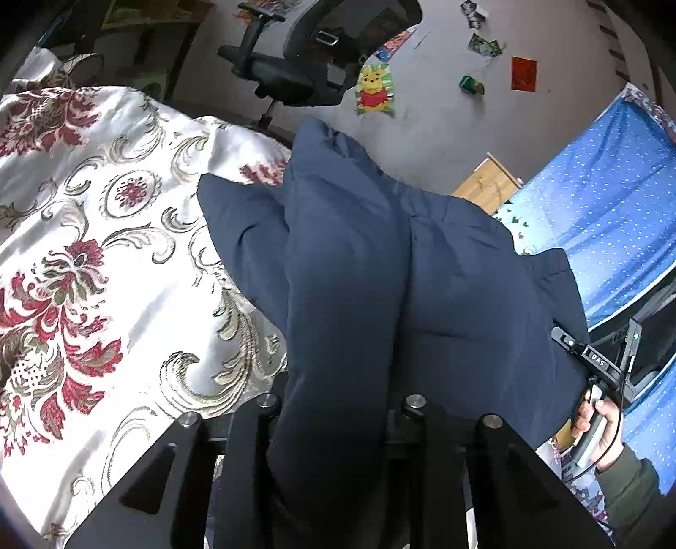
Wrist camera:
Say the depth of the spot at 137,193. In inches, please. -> Somewhere near 7.3 in.
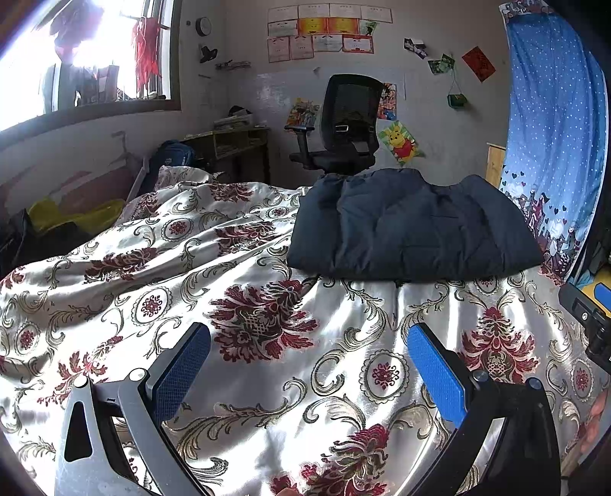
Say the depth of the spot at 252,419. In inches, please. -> Somewhere near 7.6 in.
